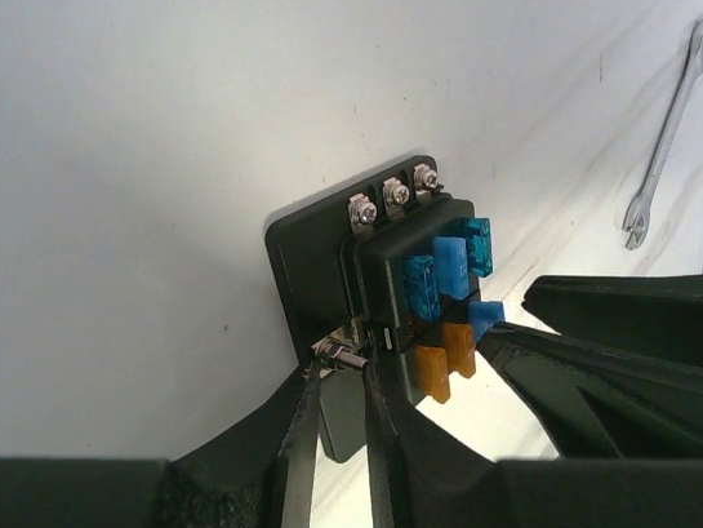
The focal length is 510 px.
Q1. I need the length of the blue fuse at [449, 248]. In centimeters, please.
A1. 1.7

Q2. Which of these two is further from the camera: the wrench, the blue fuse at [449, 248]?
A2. wrench

